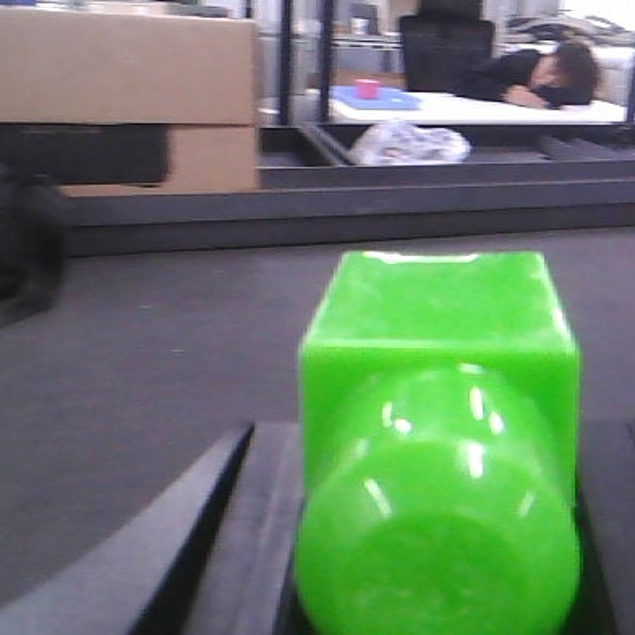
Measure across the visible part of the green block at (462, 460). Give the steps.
Real size: about 3.1 cm
Edges: (305, 460), (574, 460)
Apparent size = 574 - 305 = 269 px
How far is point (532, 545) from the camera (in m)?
0.08
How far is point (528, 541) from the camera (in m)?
0.08
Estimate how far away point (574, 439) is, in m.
0.10
